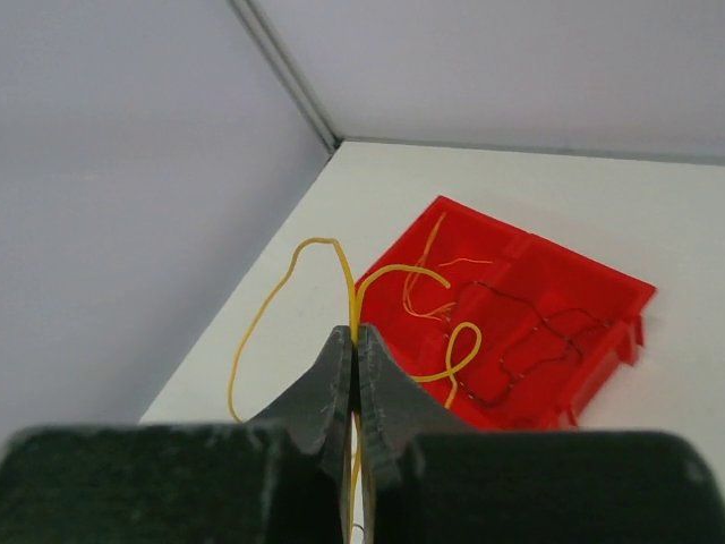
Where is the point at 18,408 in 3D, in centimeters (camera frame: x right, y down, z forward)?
(-42.4, 16.8, 59.5)

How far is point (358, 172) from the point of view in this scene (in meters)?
0.759

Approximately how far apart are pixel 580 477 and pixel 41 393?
0.728 metres

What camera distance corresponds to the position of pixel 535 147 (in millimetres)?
627

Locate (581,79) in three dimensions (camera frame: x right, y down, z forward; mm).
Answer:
(232, -203, 517)

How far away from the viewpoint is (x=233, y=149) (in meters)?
0.743

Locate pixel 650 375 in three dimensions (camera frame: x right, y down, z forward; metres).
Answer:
(0.243, 0.088, 0.410)

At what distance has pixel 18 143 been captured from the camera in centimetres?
54.2

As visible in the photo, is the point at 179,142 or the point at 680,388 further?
the point at 179,142

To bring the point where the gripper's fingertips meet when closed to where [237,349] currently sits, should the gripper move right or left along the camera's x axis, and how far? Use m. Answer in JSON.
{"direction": "left", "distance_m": 0.165}

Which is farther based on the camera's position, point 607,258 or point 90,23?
point 90,23

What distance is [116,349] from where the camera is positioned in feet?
2.194

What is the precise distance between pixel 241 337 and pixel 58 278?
23.6 cm

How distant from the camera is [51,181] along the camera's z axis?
574mm

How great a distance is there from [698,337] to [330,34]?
55.9 cm

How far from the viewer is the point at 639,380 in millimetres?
411

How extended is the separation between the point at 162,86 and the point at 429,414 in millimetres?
683

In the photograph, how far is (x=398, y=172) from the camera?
715 millimetres

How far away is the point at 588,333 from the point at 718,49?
271 mm

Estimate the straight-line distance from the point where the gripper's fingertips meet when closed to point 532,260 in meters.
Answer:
0.337

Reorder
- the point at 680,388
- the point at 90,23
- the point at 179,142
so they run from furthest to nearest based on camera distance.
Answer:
the point at 179,142 > the point at 90,23 > the point at 680,388

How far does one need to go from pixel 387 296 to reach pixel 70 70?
17.73 inches

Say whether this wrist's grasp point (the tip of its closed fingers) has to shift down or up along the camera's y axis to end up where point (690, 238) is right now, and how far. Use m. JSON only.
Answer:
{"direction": "up", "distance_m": 0.051}

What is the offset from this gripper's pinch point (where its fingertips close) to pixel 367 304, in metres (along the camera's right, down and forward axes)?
(0.007, 0.015, 0.374)

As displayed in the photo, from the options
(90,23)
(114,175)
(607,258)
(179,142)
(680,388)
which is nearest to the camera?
(680,388)

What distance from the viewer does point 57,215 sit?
0.586 m

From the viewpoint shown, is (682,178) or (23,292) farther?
(23,292)
